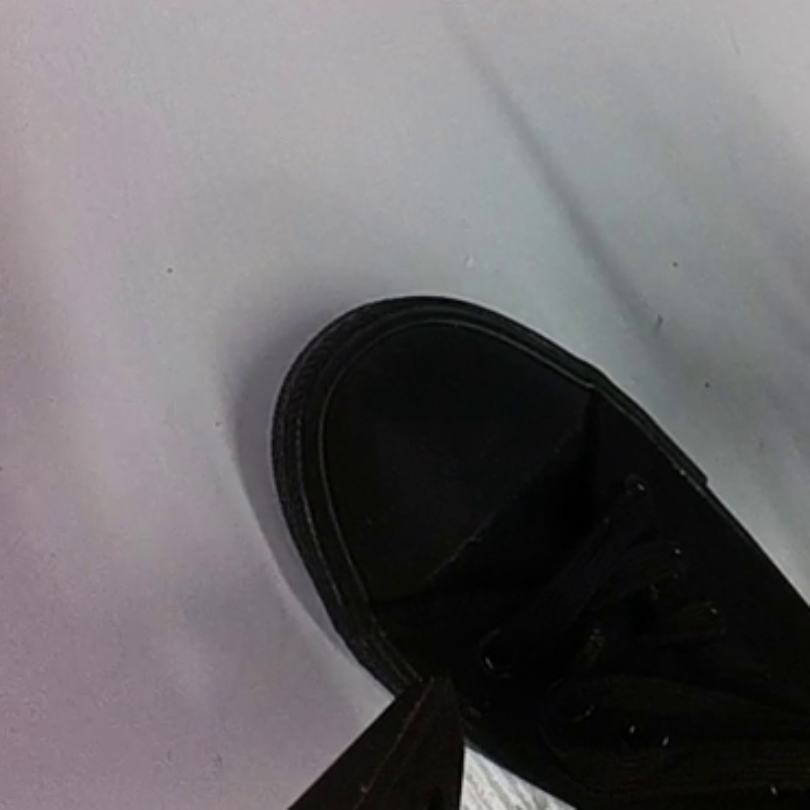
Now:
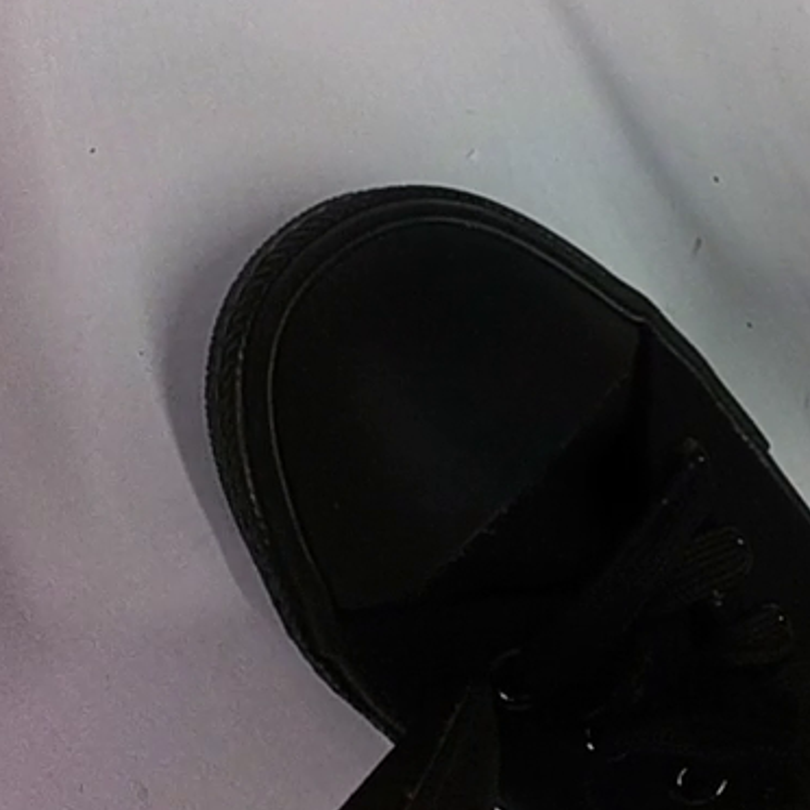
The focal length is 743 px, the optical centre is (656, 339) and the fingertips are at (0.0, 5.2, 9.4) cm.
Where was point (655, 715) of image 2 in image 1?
[600, 679]
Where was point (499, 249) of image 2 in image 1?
[479, 340]
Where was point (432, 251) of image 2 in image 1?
[427, 345]
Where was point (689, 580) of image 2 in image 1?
[629, 578]
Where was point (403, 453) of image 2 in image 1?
[412, 484]
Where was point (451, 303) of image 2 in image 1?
[443, 381]
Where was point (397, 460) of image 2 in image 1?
[408, 489]
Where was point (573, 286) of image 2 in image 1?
[536, 363]
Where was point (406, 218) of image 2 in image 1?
[410, 322]
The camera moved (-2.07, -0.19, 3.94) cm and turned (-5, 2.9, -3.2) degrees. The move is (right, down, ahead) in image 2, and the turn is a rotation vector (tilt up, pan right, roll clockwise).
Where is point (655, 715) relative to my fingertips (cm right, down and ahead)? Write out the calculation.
Match in image 1: (600, 679)
Lens distortion: significant, but it mostly cancels in the depth
Without the rotation = (600, 679) rotated by (5, -2.9, 3.2) degrees = (548, 601)
Disparity in y = 601 - 715 = -114 px
Pixels from centre = 601 - 339 = 262 px
Depth = (focal length * move down - pixels from centre * move ahead) / disparity = (743 * (-0.19) - 262 * 3.94) / (-114) = (-141.17 - 1032.28) / (-114) = -1173.45 / (-114) = 10.3 cm
Right of the camera ≈ 0.0 cm
Down from the camera ≈ 5.7 cm
Offset = (right, down, depth) - fingertips = (0.0, 5.7, 10.3) - (0.0, 5.2, 9.4) = (0.0, 0.5, 0.9) cm
Is that point where the fingertips would close? maybe
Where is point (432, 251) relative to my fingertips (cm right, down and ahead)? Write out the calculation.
Match in image 1: (427, 345)
Lens distortion: small
Without the rotation = (427, 345) rotated by (5, -2.9, 3.2) degrees = (386, 265)
Disparity in x = 386 - 432 = -46 px
Pixels from centre = 386 - 656 = -270 px
Depth = (focal length * move right - pixels from centre * move ahead) / disparity = (743 * (-2.07) - (-270) * 3.94) / (-46) = (-1538.01 - (-1063.8)) / (-46) = -474.21 / (-46) = 10.3 cm
Right of the camera ≈ -3.3 cm
Down from the camera ≈ -1.3 cm
Offset = (right, down, depth) - fingertips = (-3.3, -1.3, 10.3) - (0.0, 5.2, 9.4) = (-3.3, -6.5, 0.9) cm
Is that point where the fingertips would close? no
